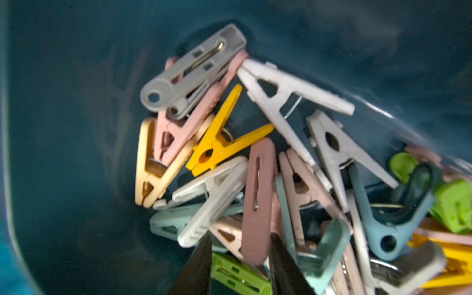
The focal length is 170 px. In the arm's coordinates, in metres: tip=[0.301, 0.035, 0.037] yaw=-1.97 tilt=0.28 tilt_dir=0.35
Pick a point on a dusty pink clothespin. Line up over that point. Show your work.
Dusty pink clothespin: pixel (258, 204)
Going straight down, the gripper lands at: (242, 230)
Gap right in the image ≈ 0.010 m
Gap up in the image ≈ 0.026 m
Image right, in the arm's axes = (cos(yaw), sin(yaw)) = (cos(-1.97), sin(-1.97)) = (-0.389, -0.921)
Image up, in the arm's axes = (-sin(yaw), cos(yaw)) = (0.921, -0.389)
Move = gap right × image right + gap up × image up = 0.010 × (-0.389, -0.921) + 0.026 × (0.921, -0.389) = (0.020, -0.019) m
New position = tip + move = (0.301, 0.035) + (0.020, -0.019) = (0.321, 0.016) m
Distance to move = √(0.020² + (-0.019)²) = 0.028 m
Lined up before moving (within 0.02 m)? 0.028 ≥ 0.02, so no
